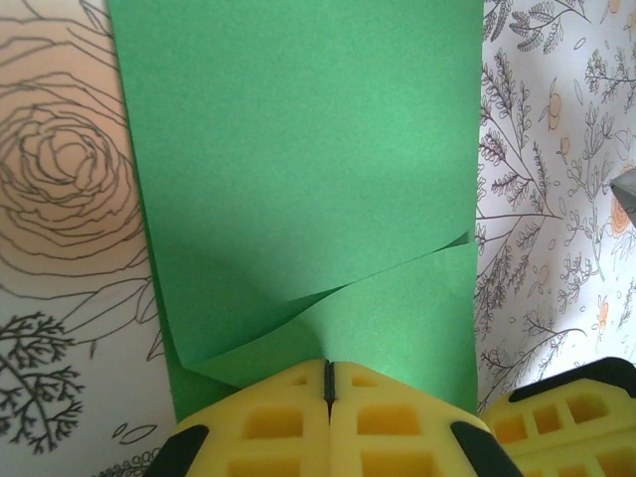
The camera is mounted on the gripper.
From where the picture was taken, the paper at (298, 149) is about 3 inches away.
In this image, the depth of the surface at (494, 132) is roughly 5 inches.
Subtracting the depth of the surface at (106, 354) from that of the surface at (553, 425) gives 2 inches.
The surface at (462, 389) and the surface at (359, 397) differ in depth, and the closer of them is the surface at (359, 397).
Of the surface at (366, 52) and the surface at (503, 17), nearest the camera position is the surface at (366, 52).
